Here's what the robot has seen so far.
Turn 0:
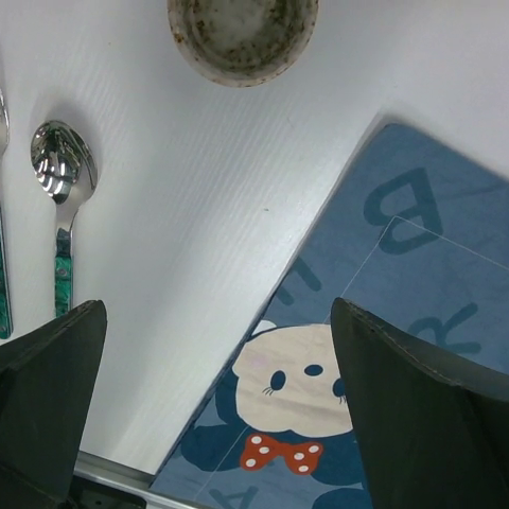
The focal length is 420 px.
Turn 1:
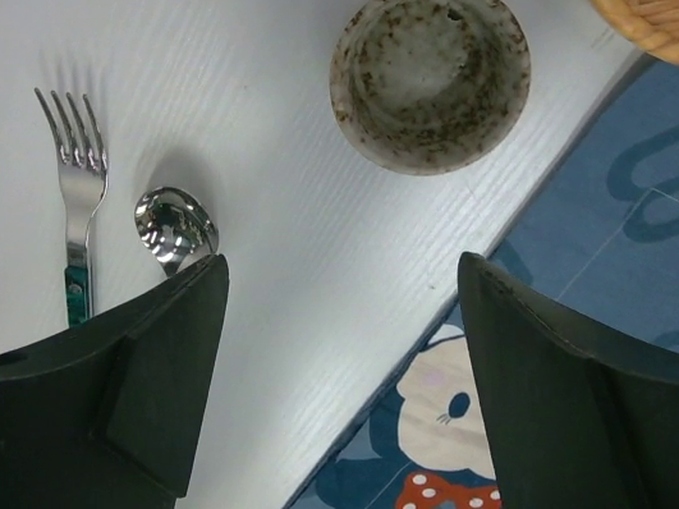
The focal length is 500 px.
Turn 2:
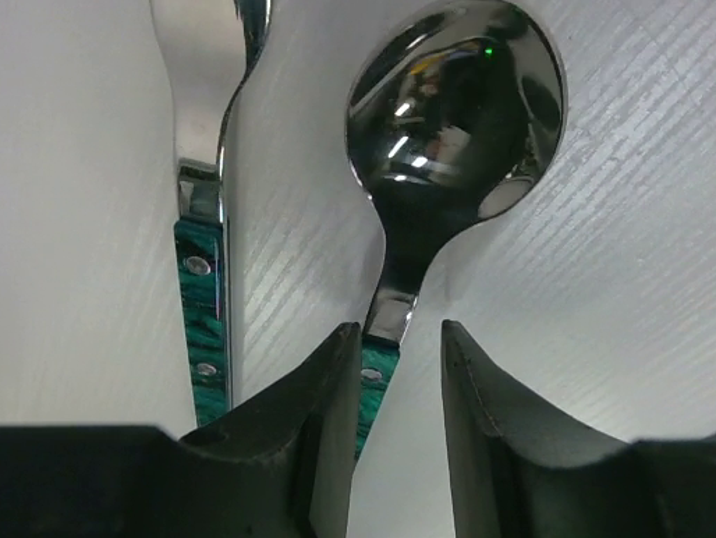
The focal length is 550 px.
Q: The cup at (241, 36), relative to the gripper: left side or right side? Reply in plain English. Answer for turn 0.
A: right
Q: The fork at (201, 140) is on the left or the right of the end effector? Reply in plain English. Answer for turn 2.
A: Left for the fork at (201, 140).
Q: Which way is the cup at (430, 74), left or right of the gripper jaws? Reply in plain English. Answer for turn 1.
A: It's right for the cup at (430, 74).
